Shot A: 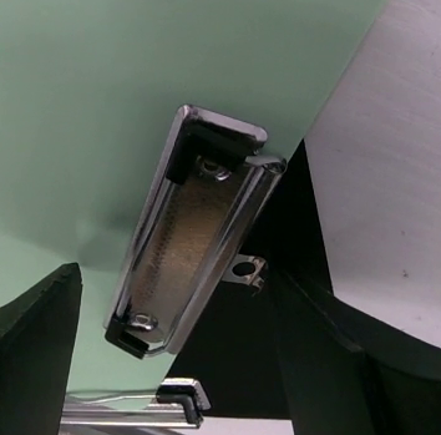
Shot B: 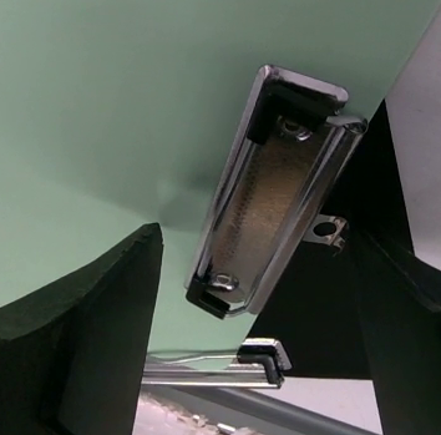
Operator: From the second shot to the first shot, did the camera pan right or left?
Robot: Right.
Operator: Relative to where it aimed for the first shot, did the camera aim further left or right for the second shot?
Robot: Left.
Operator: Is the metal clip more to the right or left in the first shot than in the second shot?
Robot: Left.
